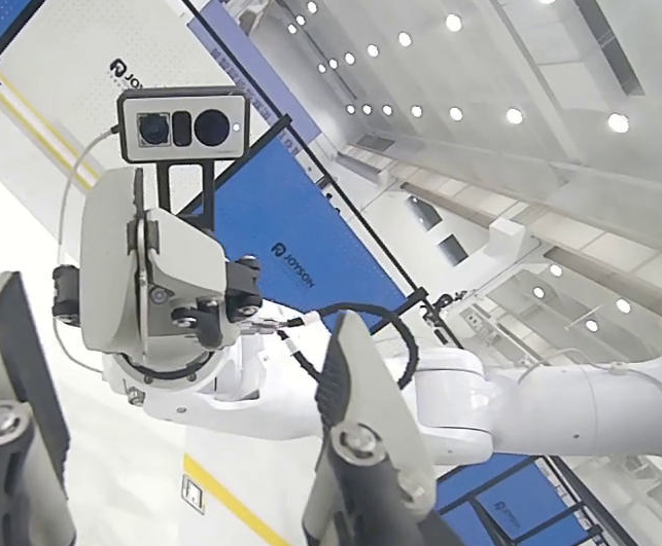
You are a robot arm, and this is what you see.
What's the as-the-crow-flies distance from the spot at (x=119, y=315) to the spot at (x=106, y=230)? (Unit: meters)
0.03 m.
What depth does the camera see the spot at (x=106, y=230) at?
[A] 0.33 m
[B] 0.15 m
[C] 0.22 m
[B] 0.15 m
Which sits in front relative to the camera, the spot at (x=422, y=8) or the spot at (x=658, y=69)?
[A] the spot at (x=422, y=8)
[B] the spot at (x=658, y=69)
[B] the spot at (x=658, y=69)
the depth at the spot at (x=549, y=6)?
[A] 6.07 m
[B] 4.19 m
[A] 6.07 m
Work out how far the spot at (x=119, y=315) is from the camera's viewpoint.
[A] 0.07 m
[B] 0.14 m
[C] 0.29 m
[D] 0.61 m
[B] 0.14 m
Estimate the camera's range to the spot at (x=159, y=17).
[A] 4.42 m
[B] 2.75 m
[B] 2.75 m
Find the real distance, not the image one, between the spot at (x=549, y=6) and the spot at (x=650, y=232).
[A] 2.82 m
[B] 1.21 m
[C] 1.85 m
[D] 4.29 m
[A] 2.82 m
